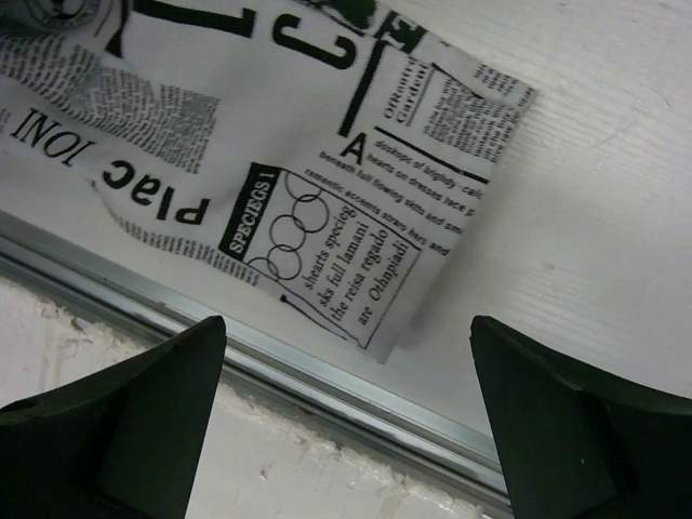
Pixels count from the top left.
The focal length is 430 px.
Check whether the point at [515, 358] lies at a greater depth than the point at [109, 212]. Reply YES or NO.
NO.

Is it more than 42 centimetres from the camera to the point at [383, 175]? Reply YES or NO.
NO.

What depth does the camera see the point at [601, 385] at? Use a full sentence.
The camera is separated from the point at [601, 385] by 8.3 centimetres.

